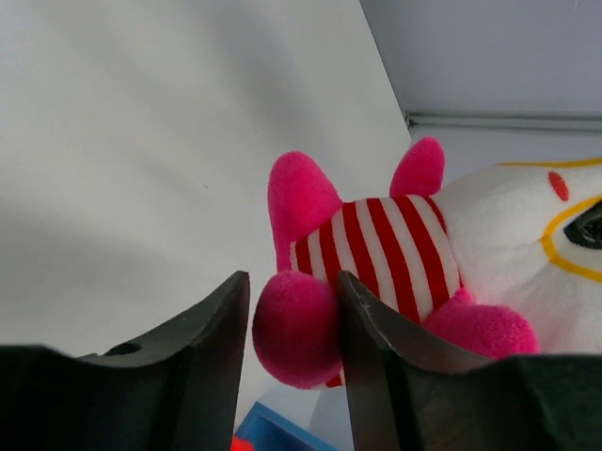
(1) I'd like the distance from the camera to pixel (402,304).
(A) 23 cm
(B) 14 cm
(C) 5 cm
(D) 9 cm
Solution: (B)
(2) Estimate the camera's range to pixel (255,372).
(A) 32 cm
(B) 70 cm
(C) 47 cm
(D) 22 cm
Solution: (C)
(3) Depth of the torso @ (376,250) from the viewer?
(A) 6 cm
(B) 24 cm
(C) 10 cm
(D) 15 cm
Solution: (D)
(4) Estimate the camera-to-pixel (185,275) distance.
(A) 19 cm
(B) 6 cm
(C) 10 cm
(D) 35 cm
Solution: (D)
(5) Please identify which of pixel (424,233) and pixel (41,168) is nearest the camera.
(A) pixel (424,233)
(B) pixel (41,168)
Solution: (A)
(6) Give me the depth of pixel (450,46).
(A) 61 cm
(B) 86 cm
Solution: (A)
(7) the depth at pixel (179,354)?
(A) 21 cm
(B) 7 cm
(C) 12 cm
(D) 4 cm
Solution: (B)
